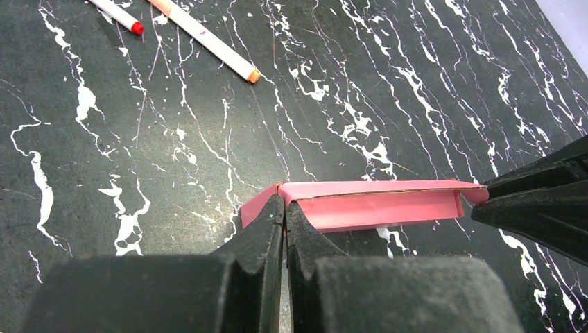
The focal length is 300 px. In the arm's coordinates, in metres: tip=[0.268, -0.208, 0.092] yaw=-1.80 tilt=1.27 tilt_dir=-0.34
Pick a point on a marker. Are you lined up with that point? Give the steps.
Marker: pixel (188, 23)
Going straight down, the gripper lands at: (246, 231)
Gap right in the picture ≈ -0.063 m
Gap up in the picture ≈ 0.171 m
Picture right, in the arm's axes = (cos(yaw), sin(yaw)) = (cos(-1.80), sin(-1.80)) = (-0.227, -0.974)
Picture up, in the arm's axes = (-sin(yaw), cos(yaw)) = (0.974, -0.227)
Move = gap right × picture right + gap up × picture up = -0.063 × (-0.227, -0.974) + 0.171 × (0.974, -0.227) = (0.181, 0.023) m
Goal = tip + move = (0.268, -0.208) + (0.181, 0.023) = (0.449, -0.185) m
Distance to move = √(0.181² + 0.023²) = 0.182 m
Lined up (within 0.02 m)? 0.182 ≥ 0.02, so no
